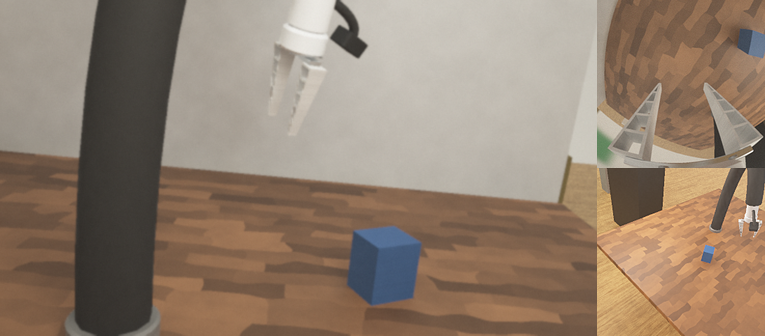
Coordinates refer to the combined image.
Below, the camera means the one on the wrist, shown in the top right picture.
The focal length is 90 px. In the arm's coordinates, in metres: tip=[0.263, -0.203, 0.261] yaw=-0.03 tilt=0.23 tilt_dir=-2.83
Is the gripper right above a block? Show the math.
Block: at (752, 42)
Spot straight below the gripper: (690, 52)
Gap right in the picture ≈ 0.154 m
Gap up in the picture ≈ 0.067 m
Picture right, in the arm's axes = (cos(yaw), sin(yaw)) = (cos(-0.03), sin(-0.03)) = (1.000, -0.030)
Picture up, in the arm's axes = (-sin(yaw), cos(yaw)) = (0.030, 1.000)
Move = gap right × picture right + gap up × picture up = 0.154 × (1.000, -0.030) + 0.067 × (0.030, 1.000) = (0.156, 0.062) m
Target = tip + move = (0.263, -0.203) + (0.156, 0.062) = (0.419, -0.141) m
Length of the move = √(0.156² + 0.062²) = 0.168 m
Lined up (within 0.02 m)? 0.168 ≥ 0.02, so no
